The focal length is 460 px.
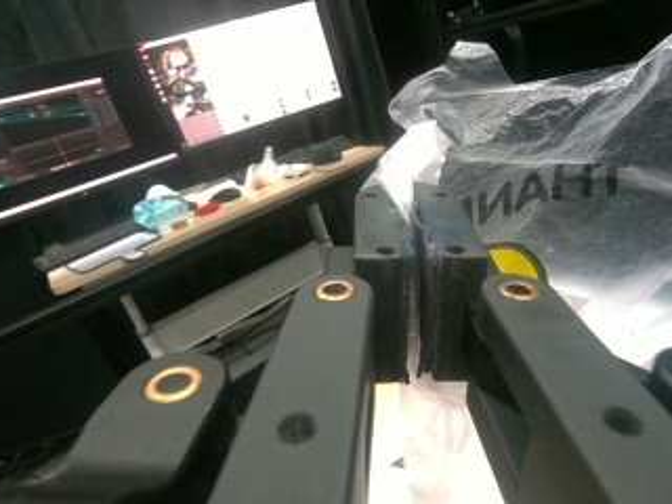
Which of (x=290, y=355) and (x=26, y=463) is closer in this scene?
(x=290, y=355)

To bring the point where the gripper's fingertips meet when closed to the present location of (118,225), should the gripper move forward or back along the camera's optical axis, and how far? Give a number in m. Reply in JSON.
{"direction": "forward", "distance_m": 1.314}

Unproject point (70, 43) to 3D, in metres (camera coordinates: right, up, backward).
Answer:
(-0.939, 0.744, -1.709)

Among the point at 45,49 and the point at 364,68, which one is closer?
the point at 45,49

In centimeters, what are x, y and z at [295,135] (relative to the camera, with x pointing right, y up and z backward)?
(-18.4, 54.1, -214.6)

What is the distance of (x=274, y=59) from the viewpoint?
158.0cm

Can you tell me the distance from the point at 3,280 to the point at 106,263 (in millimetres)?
718

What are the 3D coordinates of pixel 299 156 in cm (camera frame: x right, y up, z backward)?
(-12.3, 33.3, -161.0)

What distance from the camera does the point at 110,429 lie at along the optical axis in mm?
57

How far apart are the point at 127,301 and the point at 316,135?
1.149 meters

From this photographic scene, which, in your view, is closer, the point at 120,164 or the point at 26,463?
the point at 120,164

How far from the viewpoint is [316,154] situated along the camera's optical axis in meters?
1.553

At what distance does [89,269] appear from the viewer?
3.694 ft

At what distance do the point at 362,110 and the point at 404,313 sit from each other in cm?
230.7

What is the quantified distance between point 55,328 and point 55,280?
22.4cm

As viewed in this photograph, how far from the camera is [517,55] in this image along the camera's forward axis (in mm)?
1271

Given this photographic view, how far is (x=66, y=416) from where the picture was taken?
1.693m

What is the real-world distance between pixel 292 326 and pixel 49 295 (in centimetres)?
185.4

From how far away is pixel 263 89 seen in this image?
159.7 cm

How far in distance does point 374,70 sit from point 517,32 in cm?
108.9

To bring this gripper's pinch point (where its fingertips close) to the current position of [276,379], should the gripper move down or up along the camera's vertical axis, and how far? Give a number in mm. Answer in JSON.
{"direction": "down", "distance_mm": 21}

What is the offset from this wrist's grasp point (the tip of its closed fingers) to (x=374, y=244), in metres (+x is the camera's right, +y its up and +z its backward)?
(-0.007, -0.003, 0.014)

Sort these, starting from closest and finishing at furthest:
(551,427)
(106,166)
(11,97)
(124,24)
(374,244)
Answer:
(551,427), (374,244), (11,97), (106,166), (124,24)

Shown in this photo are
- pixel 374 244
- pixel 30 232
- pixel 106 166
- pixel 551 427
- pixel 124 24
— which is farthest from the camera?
pixel 124 24

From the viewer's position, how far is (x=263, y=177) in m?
1.428

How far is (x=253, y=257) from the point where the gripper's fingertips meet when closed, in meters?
1.912

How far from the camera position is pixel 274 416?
5.4 centimetres
